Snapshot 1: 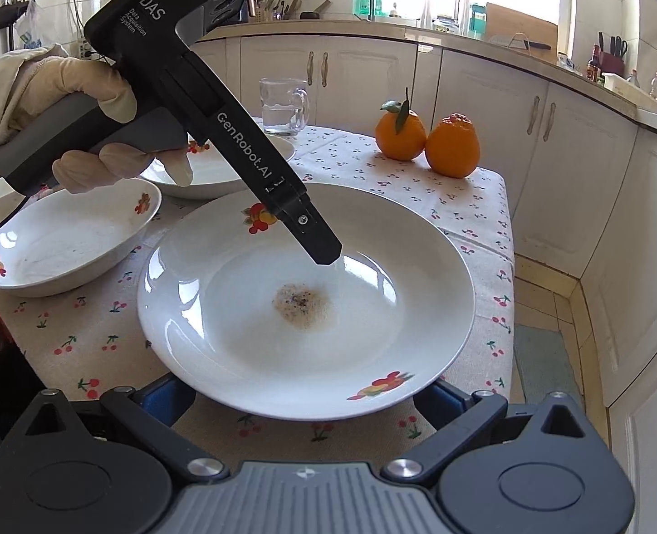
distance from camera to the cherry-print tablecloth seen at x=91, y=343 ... 16.3 centimeters
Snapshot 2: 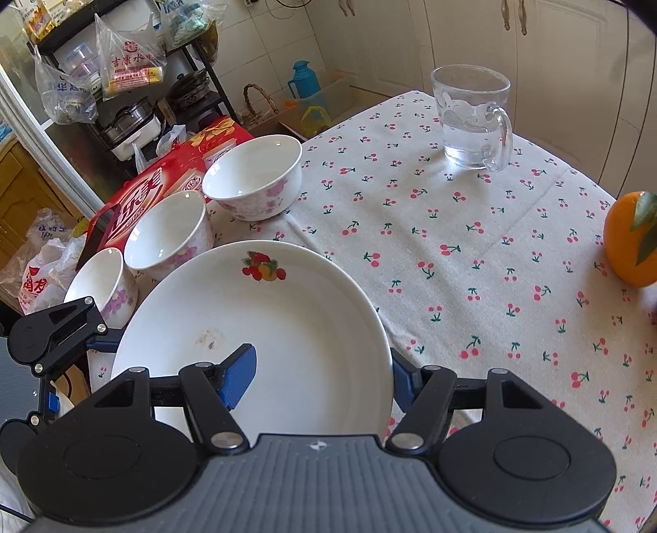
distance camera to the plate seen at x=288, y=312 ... 17.0 centimeters
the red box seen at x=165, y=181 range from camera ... 52.7 centimeters
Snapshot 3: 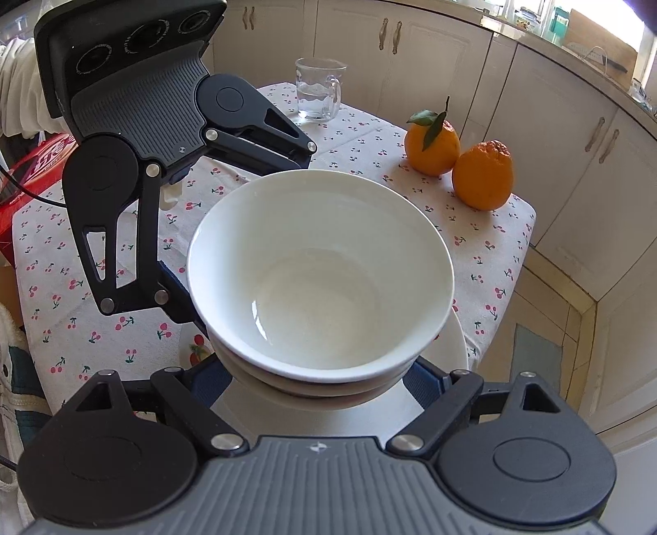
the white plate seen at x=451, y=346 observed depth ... 19.2 centimeters
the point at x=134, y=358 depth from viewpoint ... 20.3 centimeters
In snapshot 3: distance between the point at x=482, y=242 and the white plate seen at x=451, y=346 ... 18.1 centimeters
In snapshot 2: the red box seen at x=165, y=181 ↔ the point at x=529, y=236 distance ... 59.7 centimeters
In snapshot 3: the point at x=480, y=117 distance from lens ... 85.5 centimeters
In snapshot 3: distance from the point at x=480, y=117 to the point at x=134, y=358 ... 116.2 centimeters
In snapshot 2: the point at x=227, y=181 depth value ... 32.4 centimeters
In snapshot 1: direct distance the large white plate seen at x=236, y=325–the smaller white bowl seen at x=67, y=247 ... 19.8 centimeters
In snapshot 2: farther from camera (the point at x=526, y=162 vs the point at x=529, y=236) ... The point at x=526, y=162
